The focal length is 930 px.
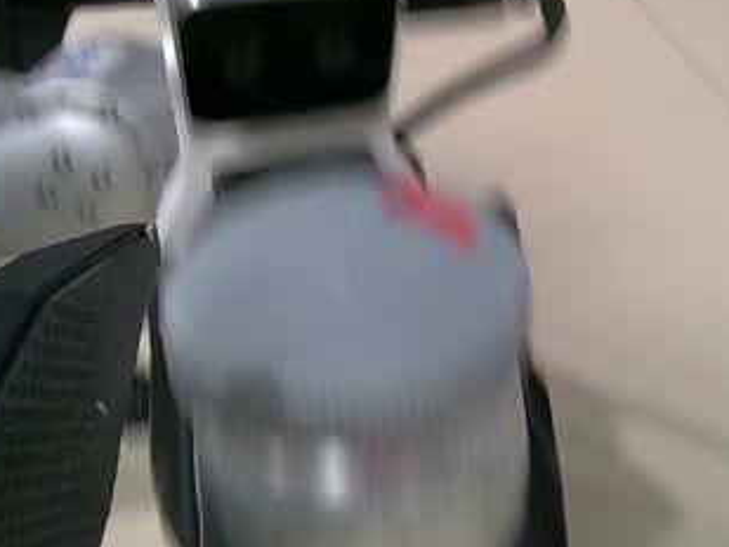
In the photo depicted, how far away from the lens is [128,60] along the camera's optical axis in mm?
282

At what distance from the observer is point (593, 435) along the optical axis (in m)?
0.337

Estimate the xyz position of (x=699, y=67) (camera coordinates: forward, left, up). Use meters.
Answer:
(0.545, -0.202, 0.124)

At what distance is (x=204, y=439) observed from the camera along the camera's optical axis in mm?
127

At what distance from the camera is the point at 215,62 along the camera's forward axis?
169mm

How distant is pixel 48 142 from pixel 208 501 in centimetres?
16.0

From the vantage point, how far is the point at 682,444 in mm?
330

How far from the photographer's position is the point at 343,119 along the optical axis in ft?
0.625

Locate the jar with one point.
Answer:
(352, 503)

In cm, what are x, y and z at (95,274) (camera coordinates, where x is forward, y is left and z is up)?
(8.6, 2.4, 0.0)

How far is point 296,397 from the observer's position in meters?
0.110

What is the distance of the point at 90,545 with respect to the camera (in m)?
0.085
